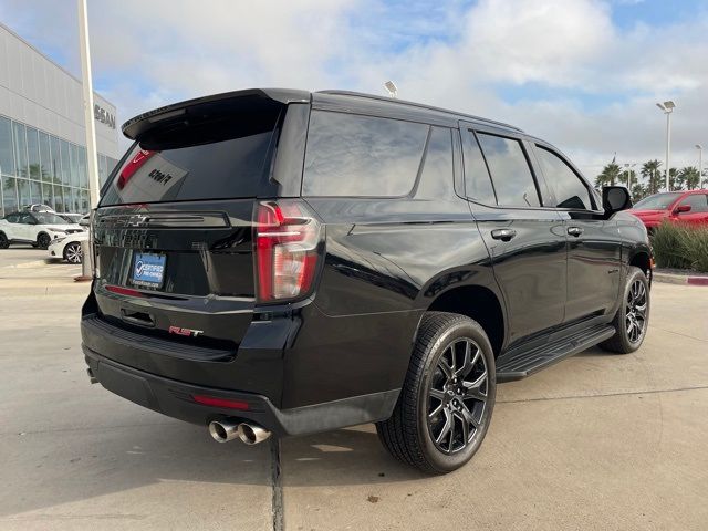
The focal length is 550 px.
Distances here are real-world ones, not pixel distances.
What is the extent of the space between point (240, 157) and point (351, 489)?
1742mm

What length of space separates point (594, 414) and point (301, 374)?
7.98 ft

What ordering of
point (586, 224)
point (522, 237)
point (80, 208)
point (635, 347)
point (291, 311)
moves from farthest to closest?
point (80, 208), point (635, 347), point (586, 224), point (522, 237), point (291, 311)

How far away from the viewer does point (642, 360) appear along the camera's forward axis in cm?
506

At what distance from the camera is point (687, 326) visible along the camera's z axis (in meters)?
6.50

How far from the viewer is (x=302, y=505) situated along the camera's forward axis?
2680 mm

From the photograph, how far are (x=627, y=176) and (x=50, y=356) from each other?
84.4 meters

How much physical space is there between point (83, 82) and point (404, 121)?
10.9 meters

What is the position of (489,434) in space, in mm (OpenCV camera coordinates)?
(849, 1057, 3461)

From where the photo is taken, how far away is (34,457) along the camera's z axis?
3.22 meters

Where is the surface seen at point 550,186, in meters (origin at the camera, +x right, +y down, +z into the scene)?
(1.46, -0.59, 4.11)

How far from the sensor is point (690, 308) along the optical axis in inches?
308

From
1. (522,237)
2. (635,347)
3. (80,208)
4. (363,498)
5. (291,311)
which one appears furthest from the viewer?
(80,208)

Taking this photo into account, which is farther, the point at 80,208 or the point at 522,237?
the point at 80,208

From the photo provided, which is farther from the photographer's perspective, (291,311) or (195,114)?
(195,114)

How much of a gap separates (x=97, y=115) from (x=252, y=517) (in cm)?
4663

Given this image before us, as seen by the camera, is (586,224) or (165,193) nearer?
(165,193)

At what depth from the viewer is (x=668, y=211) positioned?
13555mm

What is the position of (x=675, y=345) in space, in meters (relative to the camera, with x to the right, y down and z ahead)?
(3.25, 0.81, 5.59)

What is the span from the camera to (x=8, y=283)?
34.7 feet

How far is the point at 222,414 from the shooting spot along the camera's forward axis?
7.79 ft

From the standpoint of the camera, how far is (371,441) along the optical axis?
3.40 m

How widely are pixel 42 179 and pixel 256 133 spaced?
1353 inches
